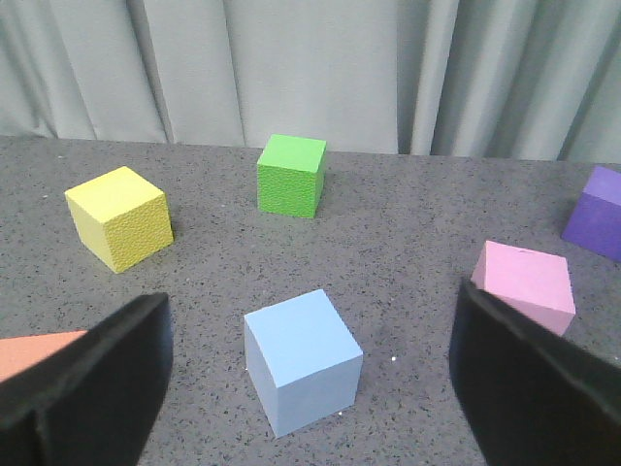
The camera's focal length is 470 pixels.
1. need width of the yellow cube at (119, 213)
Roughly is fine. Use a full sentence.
The true width of the yellow cube at (119, 213) is 9 cm.
